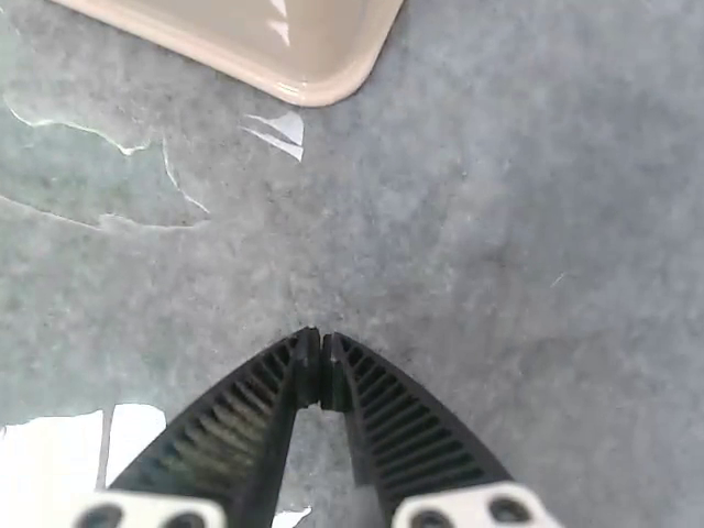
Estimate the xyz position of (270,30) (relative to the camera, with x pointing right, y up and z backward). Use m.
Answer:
(-0.025, 0.063, -0.134)

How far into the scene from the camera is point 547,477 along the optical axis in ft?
0.439

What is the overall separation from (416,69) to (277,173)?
0.051 metres

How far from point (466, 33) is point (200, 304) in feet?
0.362

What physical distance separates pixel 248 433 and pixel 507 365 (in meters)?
0.076

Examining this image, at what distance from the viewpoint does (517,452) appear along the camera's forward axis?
0.441 feet

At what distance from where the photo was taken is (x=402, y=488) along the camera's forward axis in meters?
0.081

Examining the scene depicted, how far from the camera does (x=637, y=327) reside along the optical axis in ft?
0.455

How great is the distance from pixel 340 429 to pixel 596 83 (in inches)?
4.88

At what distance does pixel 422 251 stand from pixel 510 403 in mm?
48

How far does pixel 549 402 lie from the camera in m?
0.136

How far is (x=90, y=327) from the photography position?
0.137 m

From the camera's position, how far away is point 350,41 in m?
0.139

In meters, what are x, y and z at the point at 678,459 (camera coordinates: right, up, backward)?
(0.086, -0.053, -0.135)

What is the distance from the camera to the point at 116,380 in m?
0.135

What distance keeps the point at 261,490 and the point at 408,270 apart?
7.2 centimetres

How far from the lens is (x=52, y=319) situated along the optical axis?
0.448 feet

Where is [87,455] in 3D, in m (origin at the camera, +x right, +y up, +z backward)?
(-0.074, -0.051, -0.133)
